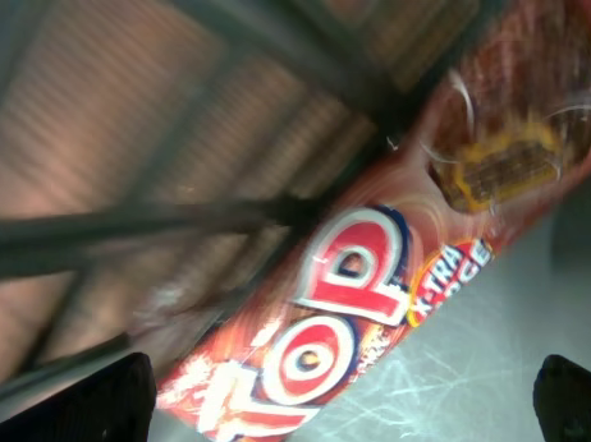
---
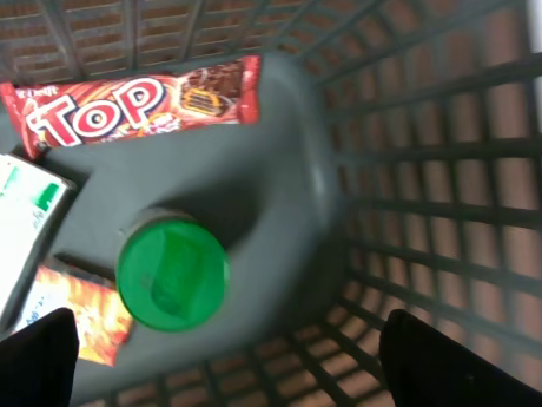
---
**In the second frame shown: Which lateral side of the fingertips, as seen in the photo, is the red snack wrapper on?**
left

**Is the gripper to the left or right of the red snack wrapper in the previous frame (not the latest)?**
left

